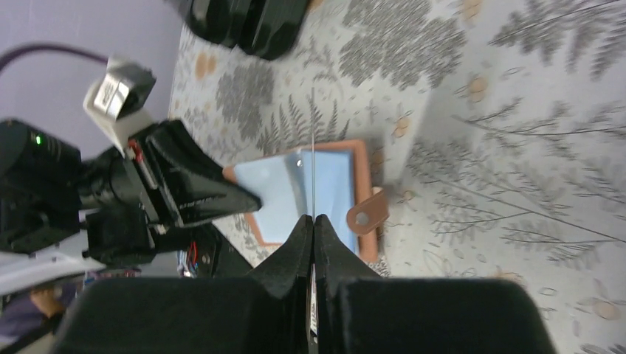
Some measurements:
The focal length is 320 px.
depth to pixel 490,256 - 21.0 cm
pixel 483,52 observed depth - 21.3 cm
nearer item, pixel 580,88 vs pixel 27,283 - pixel 580,88
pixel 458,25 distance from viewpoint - 22.6 cm
